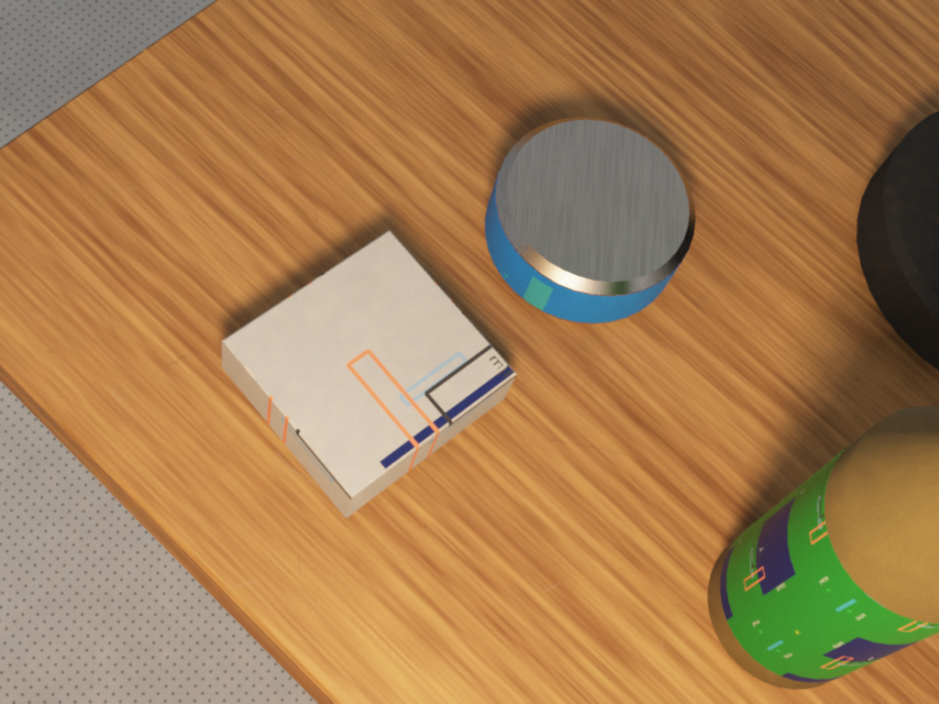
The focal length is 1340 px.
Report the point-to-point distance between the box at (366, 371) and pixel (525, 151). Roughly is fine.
5 inches
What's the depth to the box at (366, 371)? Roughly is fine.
20 inches
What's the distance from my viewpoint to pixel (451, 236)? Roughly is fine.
23 inches
